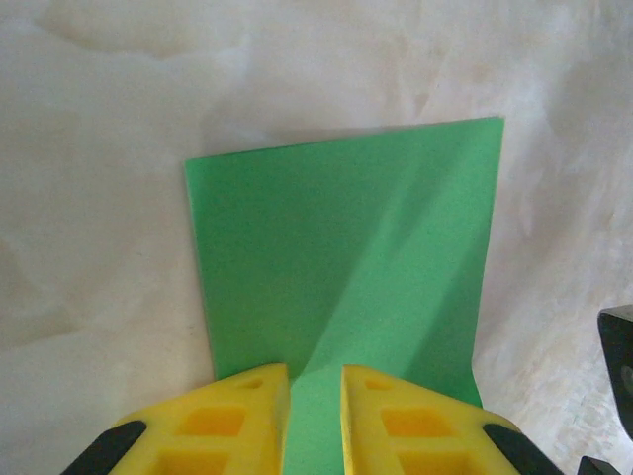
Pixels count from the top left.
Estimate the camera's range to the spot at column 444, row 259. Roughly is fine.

12 cm

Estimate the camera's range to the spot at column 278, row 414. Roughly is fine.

8 cm

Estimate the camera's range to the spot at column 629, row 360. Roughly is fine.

12 cm

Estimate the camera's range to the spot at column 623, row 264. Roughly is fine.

23 cm

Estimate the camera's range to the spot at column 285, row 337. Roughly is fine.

9 cm

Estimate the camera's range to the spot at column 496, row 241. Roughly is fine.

14 cm

